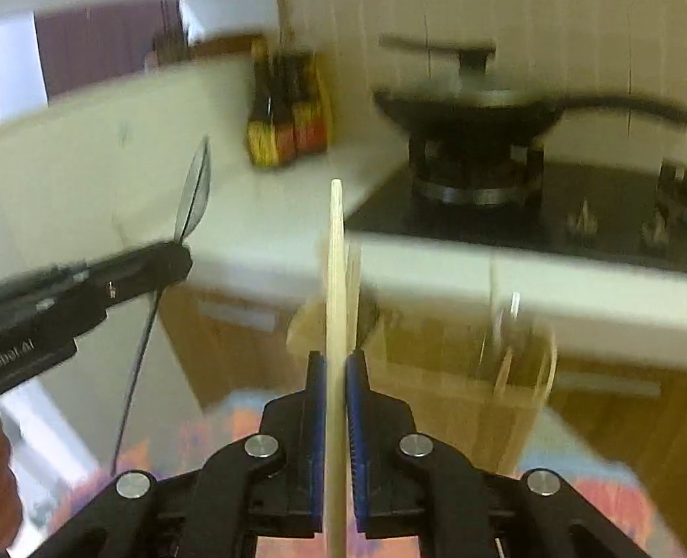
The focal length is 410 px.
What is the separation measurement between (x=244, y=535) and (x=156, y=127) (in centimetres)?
72.8

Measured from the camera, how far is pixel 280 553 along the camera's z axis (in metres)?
0.286

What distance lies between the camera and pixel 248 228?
0.589m

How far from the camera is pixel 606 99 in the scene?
0.360m

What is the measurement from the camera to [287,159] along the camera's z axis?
84.1 cm

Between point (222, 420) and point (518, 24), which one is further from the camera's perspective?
point (518, 24)

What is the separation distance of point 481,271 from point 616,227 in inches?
8.75

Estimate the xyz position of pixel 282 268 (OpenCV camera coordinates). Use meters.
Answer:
(-0.070, -0.012, 0.473)

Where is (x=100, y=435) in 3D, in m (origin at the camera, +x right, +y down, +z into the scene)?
(-0.435, 0.285, 0.606)

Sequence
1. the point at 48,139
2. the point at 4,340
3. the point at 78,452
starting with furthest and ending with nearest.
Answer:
the point at 78,452
the point at 48,139
the point at 4,340

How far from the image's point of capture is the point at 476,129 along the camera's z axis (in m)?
0.499

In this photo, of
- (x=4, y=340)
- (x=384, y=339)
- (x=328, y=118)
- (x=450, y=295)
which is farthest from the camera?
(x=328, y=118)

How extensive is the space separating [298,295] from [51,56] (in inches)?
73.08

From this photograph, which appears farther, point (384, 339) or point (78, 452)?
point (78, 452)

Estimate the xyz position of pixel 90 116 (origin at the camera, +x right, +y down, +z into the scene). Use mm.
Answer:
(-392, -250, 511)

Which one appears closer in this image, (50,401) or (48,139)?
(48,139)

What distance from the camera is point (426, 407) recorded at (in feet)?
0.863

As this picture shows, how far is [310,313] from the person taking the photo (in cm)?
32.7

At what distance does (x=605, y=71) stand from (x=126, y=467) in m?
1.048

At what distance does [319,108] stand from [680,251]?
0.768 metres

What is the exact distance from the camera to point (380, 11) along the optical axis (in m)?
0.791

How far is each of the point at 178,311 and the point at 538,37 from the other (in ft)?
2.917

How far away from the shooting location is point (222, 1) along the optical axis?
89.4cm
